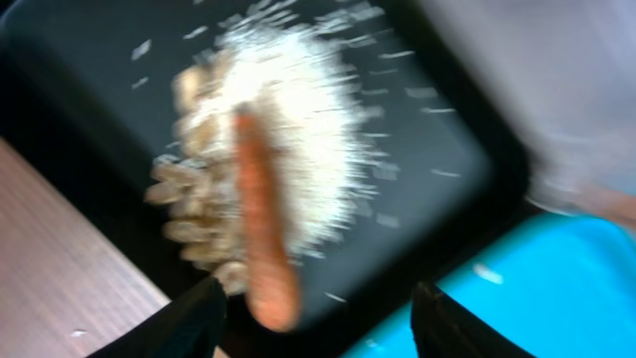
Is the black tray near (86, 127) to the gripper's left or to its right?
Left.
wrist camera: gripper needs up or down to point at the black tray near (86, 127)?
Up.
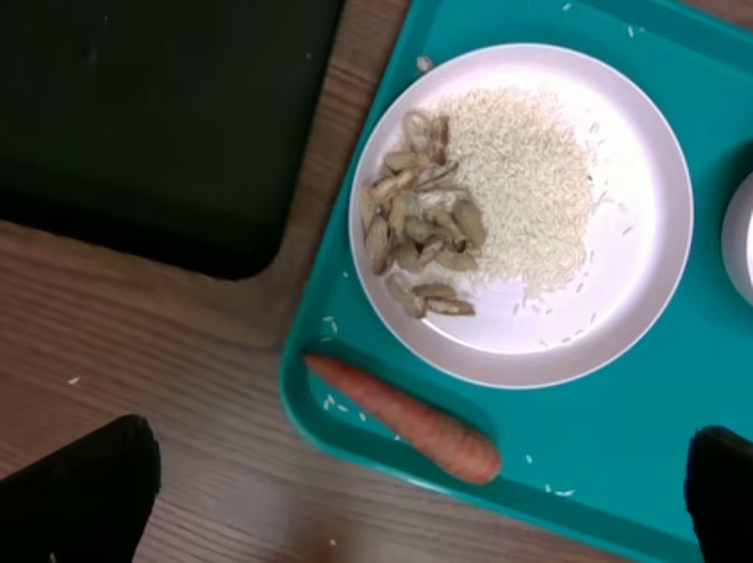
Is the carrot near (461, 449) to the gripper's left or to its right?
Right.
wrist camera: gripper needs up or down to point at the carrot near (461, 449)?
Down.
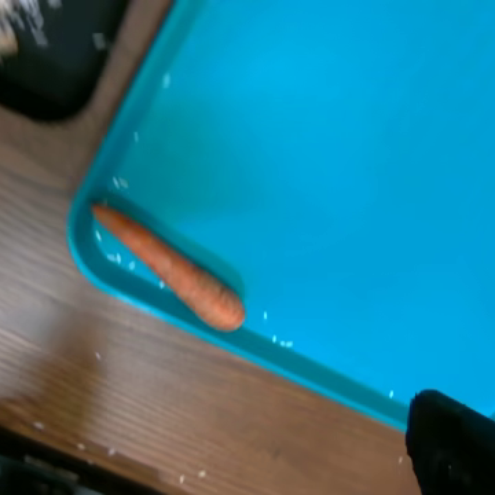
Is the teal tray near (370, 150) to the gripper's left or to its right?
Right.
